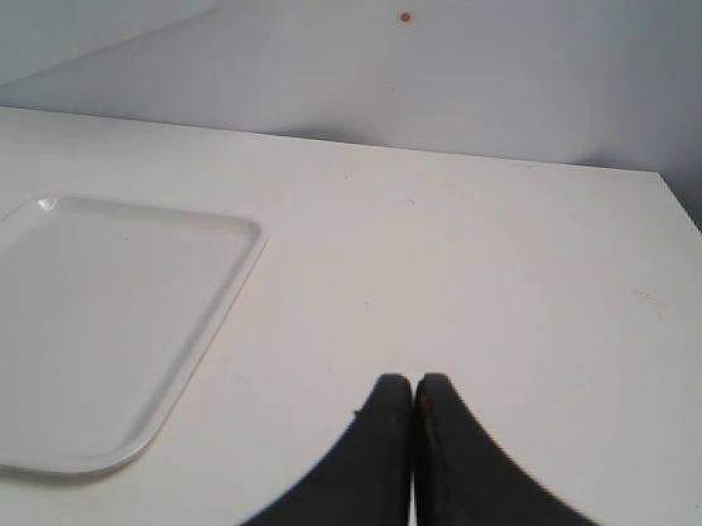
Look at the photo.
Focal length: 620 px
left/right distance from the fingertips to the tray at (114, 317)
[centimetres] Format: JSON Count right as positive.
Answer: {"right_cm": -18.7}
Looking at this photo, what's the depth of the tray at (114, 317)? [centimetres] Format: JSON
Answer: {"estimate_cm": 41.1}
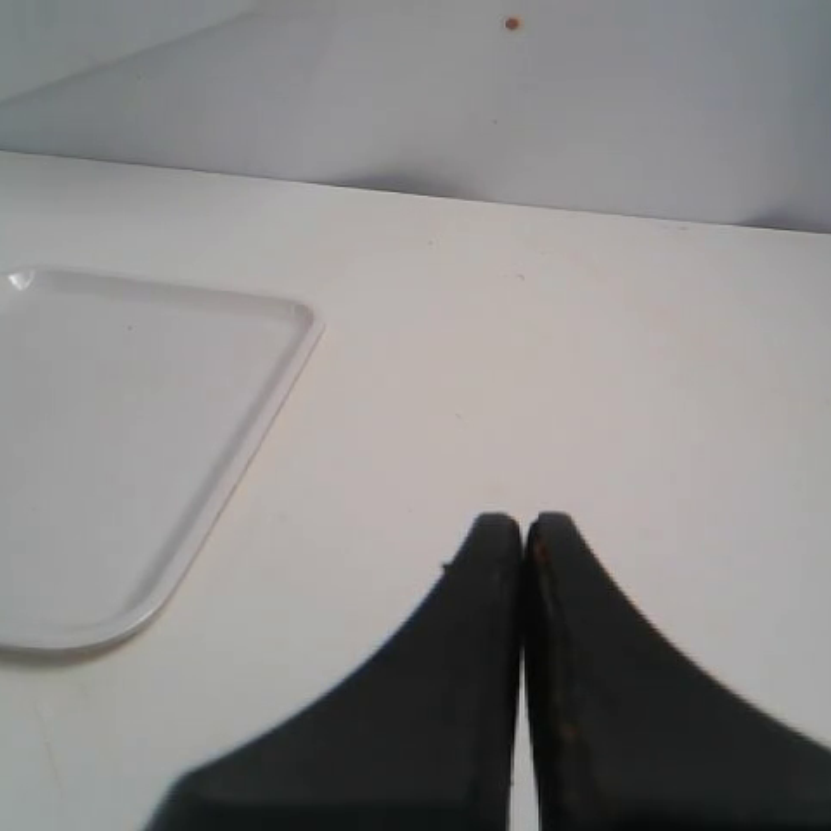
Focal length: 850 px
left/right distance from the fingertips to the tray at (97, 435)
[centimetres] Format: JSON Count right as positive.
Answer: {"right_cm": -19.4}
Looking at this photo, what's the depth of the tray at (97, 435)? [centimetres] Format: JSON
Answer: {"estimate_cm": 41.0}
